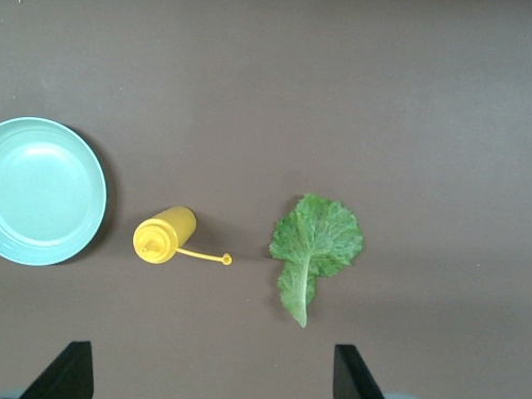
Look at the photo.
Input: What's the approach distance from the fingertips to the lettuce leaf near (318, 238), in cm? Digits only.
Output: 38.3
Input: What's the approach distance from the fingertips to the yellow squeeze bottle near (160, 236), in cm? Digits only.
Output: 25.8
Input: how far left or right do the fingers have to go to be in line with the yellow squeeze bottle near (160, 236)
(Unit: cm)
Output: 7.2 to the left
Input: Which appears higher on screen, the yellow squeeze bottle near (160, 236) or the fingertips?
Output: the yellow squeeze bottle near (160, 236)
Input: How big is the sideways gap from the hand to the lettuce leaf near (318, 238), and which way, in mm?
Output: 113 to the right
